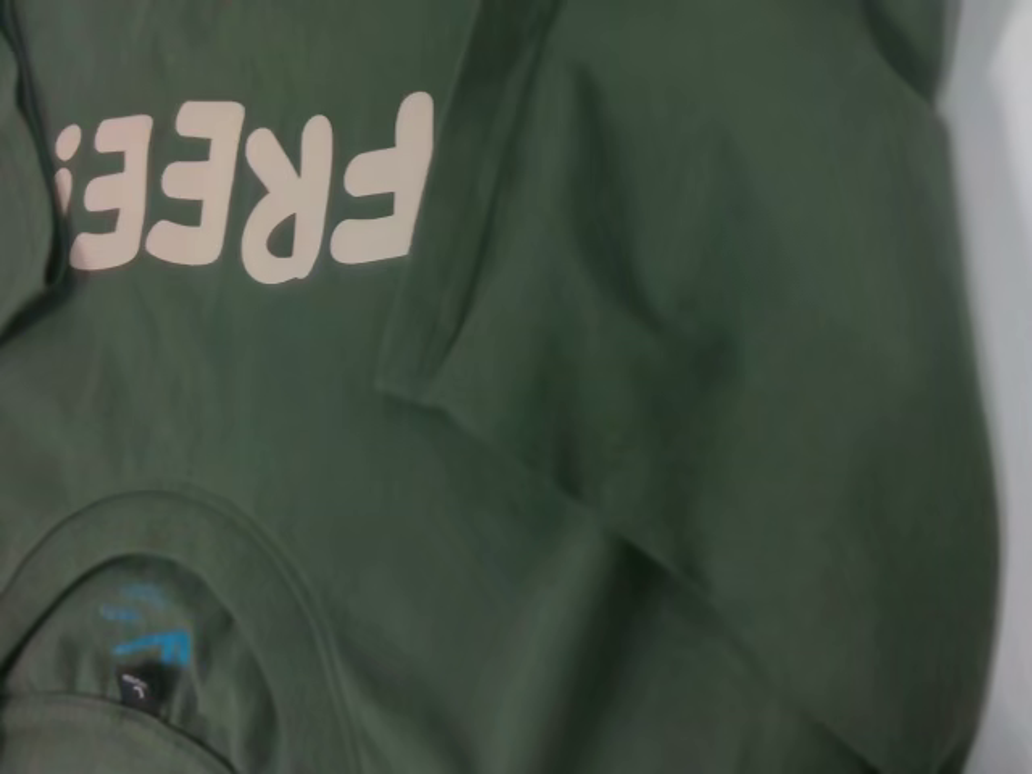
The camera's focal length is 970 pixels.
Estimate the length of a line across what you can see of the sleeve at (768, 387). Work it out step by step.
Actual size ≈ 14.6 cm
Edges: (382, 387), (977, 387)
Size in the image = 977 - 382 = 595 px
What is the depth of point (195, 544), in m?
0.29
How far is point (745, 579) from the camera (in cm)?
20.3
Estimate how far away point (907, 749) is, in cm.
18.7
